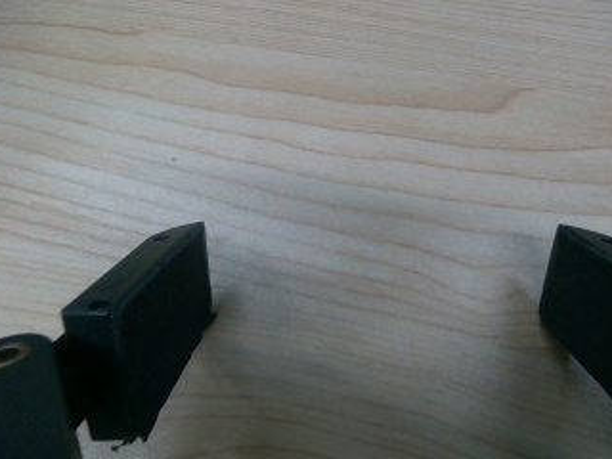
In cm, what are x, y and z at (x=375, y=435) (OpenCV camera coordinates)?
(1.5, 4.4, 8.7)

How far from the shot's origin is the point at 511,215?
0.11 m

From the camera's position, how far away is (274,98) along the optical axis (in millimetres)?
134

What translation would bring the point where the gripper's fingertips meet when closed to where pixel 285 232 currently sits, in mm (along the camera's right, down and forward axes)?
(-22, -6, 0)

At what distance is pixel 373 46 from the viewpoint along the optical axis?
0.467 feet

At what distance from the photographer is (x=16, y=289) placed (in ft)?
0.36

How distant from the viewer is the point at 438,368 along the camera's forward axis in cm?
9.2

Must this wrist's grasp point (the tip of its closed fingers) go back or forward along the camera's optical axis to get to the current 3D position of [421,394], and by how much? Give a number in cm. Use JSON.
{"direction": "back", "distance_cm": 2.2}

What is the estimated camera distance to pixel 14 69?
0.483ft

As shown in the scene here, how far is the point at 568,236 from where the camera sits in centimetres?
7.7

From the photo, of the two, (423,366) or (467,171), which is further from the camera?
(467,171)

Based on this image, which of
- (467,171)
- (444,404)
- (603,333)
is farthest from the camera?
(467,171)

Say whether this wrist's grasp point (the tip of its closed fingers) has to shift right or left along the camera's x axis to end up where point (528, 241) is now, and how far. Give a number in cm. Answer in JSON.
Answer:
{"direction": "right", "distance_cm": 4.2}

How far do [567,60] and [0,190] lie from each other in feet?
0.59

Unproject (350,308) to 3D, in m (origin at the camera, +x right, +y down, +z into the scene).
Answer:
(0.011, 0.019, 0.100)

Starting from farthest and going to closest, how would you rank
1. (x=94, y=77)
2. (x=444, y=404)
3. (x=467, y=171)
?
(x=94, y=77), (x=467, y=171), (x=444, y=404)

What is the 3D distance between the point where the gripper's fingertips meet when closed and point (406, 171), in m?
0.03

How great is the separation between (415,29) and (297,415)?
0.13 meters

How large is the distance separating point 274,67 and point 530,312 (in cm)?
10.8

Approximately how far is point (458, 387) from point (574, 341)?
0.03 meters

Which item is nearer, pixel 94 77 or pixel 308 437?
pixel 308 437

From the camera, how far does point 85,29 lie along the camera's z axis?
15.5 cm

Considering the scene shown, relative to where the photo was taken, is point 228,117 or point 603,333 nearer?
point 603,333

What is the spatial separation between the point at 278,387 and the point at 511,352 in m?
0.05

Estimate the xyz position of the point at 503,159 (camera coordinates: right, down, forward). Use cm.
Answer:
(5.8, -2.0, 11.7)

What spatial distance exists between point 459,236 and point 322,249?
3.6cm

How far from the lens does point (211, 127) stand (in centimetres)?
13.0
